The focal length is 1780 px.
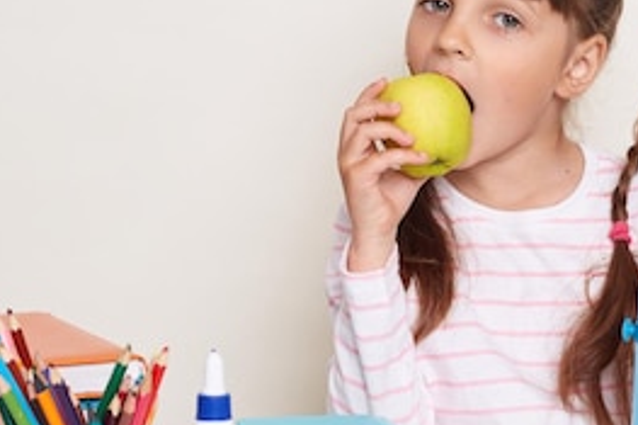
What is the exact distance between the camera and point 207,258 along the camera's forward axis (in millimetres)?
2710

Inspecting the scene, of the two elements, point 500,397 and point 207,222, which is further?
point 207,222

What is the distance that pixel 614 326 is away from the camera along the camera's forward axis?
6.09 ft

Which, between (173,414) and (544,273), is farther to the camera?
(173,414)

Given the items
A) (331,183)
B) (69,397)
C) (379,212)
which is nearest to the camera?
(69,397)

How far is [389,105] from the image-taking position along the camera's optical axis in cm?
171

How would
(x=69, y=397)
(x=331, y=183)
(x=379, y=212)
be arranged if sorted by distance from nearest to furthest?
1. (x=69, y=397)
2. (x=379, y=212)
3. (x=331, y=183)

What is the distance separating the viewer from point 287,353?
8.90 ft

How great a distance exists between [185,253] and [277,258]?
142 mm

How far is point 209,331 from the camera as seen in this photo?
108 inches

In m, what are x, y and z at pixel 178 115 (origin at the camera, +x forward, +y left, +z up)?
(2.69, 0.21, 0.15)

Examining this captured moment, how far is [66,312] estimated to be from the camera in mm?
2733

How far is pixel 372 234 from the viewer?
69.3 inches

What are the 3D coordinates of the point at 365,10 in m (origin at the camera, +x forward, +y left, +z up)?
(2.63, -0.07, 0.30)

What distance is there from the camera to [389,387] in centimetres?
179

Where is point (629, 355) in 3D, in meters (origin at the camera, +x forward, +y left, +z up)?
(1.83, -0.32, -0.15)

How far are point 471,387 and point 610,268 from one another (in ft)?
0.64

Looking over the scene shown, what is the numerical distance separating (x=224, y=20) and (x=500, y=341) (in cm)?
93

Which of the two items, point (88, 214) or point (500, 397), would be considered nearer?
point (500, 397)

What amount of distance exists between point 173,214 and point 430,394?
2.88 ft

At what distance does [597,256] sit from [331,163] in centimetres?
80

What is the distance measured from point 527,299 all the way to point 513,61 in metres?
0.26

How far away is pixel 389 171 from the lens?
1780 millimetres
